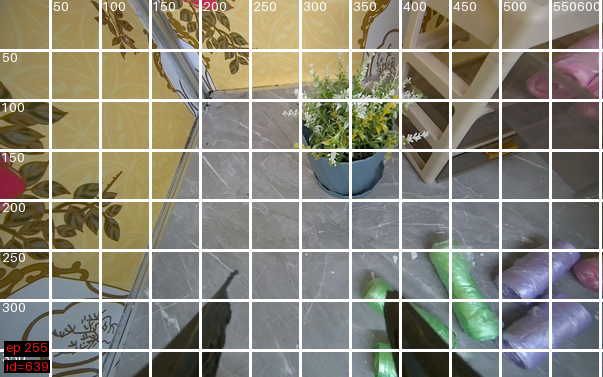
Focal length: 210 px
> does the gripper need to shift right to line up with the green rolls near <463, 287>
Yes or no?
yes
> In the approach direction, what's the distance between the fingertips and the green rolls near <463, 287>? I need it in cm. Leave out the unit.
12.2
